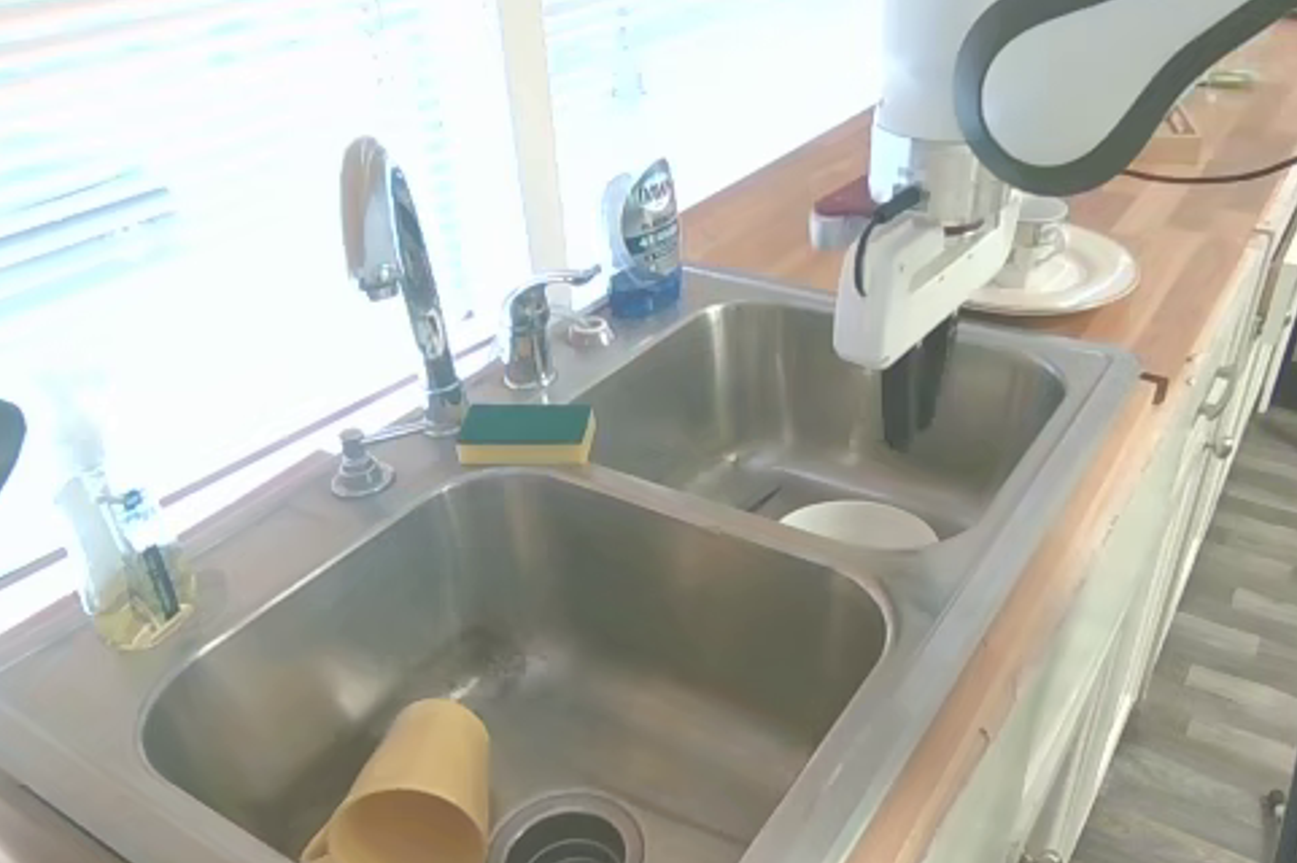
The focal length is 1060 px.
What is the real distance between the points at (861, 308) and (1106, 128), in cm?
17.9
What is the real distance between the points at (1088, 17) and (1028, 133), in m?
0.054
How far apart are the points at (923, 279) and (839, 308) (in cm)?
6.1
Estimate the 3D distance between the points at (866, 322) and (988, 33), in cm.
17.7
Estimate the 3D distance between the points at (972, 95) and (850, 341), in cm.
16.7
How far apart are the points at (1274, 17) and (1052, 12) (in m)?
0.092
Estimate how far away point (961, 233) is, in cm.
65.9
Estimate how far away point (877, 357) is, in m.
0.641
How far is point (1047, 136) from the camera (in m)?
0.500
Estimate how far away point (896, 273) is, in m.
0.618
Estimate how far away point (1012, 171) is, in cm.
53.0
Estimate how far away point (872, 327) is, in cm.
63.1
